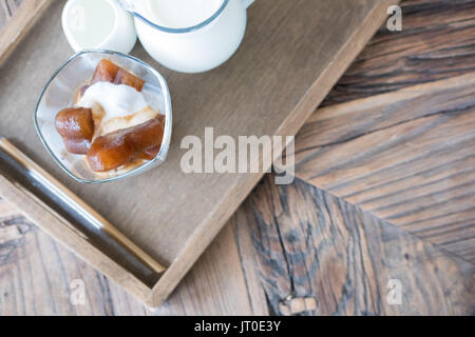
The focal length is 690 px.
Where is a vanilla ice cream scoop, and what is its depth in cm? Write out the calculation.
Position in the image: (115, 106)
Edges: (78, 101), (157, 114)
Size in the image = sqrt((157 - 78)^2 + (114 - 101)^2) = 80 px
Actual size: about 5.8 cm
Depth = focal length * actual size / size in the image = 690 * 5.8 / 80 = 50.0 cm
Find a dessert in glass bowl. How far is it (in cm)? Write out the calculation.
Position in the image: (105, 116)
Edges: (37, 107), (170, 124)
Size in the image = sqrt((170 - 37)^2 + (124 - 107)^2) = 134 px
Actual size: about 9.8 cm
Depth = focal length * actual size / size in the image = 690 * 9.8 / 134 = 50.5 cm
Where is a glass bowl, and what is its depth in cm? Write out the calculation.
Position in the image: (67, 97)
Edges: (37, 132), (166, 84)
Size in the image = sqrt((166 - 37)^2 + (132 - 84)^2) = 138 px
Actual size: about 10.3 cm
Depth = focal length * actual size / size in the image = 690 * 10.3 / 138 = 51.5 cm
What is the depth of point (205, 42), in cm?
47.3
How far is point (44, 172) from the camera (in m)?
0.532
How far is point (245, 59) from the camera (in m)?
0.531
